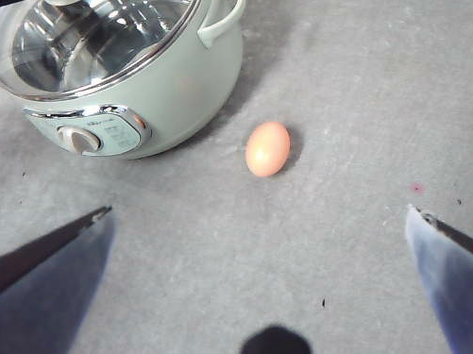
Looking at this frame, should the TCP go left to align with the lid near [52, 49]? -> Yes
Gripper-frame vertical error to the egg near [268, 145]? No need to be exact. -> 9 centimetres down
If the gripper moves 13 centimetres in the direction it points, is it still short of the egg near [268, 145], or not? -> Yes
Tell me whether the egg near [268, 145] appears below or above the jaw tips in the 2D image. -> Above
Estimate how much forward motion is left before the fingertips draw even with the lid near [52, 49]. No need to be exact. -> About 37 centimetres
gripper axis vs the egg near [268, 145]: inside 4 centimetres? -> No
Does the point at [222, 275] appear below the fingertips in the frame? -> Yes
